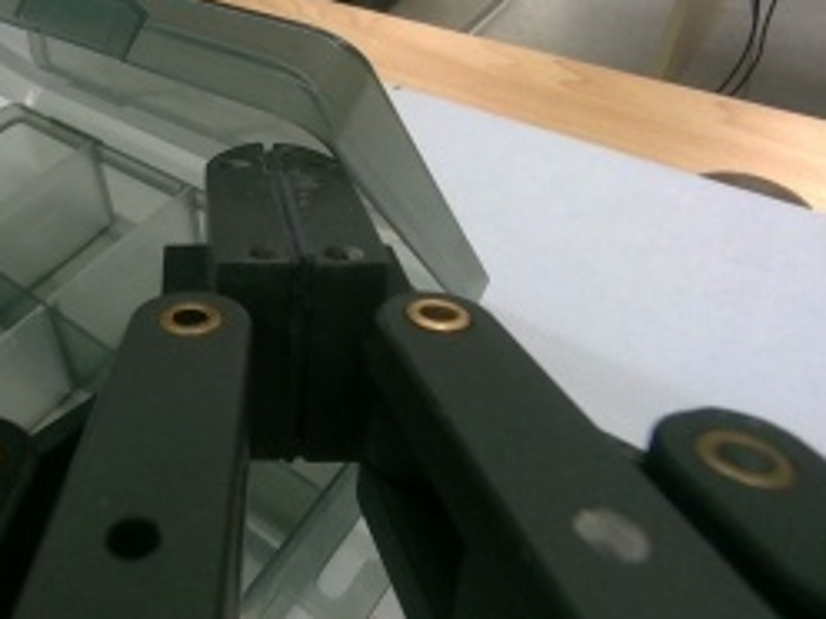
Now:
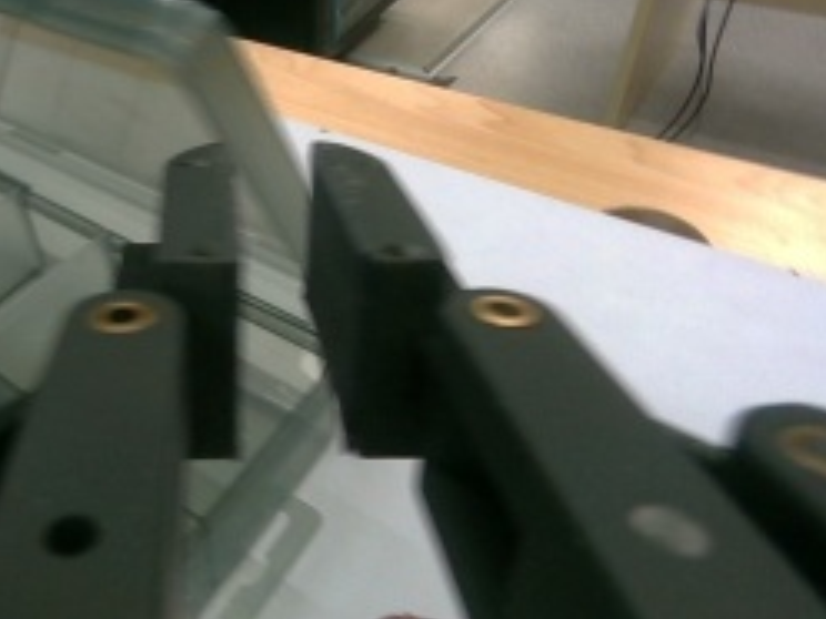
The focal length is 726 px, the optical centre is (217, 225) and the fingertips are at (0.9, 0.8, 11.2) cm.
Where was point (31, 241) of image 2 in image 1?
[104, 198]
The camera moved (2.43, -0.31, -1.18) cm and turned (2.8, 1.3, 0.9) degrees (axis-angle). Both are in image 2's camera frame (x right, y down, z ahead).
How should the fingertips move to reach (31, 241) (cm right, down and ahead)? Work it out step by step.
In image 1: (104, 198)
Lens distortion: small
Corrected for the turn = (104, 198) rotated by (-2.8, -1.3, -0.9) degrees = (87, 235)
Disparity in x = 87 - 31 = 56 px
Pixels from centre = 87 - 217 = -130 px
Depth = (focal length · move right - pixels from centre · move ahead) / disparity = (726 · 2.43 - (-130) · (-1.18)) / 56 = (1764.18 - 153.4) / 56 = 1610.78 / 56 = 28.8 cm
Right of the camera = (x - centre x) · depth / focal length = (31 - 217) · 28.8 / 726 = -7.4 cm
Down from the camera = (y - centre y) · depth / focal length = (241 - 225) · 28.8 / 726 = 0.6 cm
From the fingertips = (right, down, depth) - fingertips = (-7.4, 0.6, 28.8) - (0.9, 0.8, 11.2) = (-8.3, -0.2, 17.6) cm
Between the fingers? no
